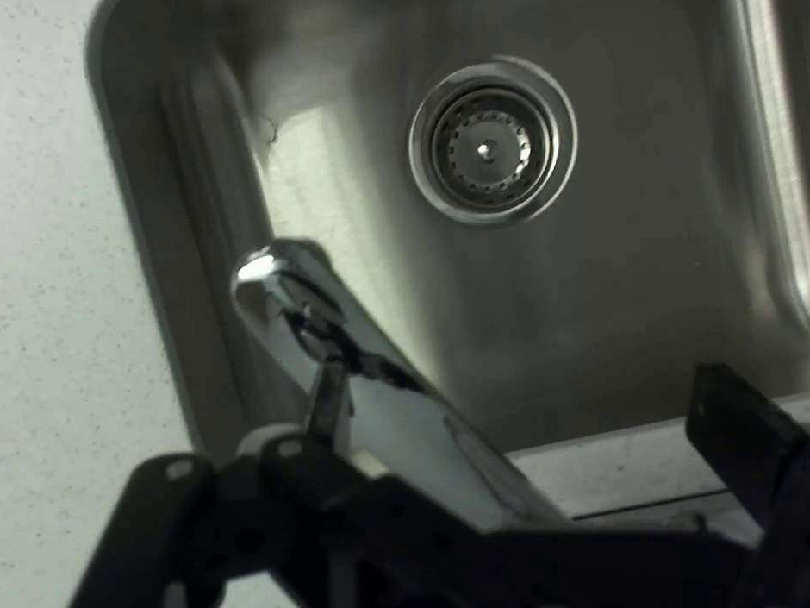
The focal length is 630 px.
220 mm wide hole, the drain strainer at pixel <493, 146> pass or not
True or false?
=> True.
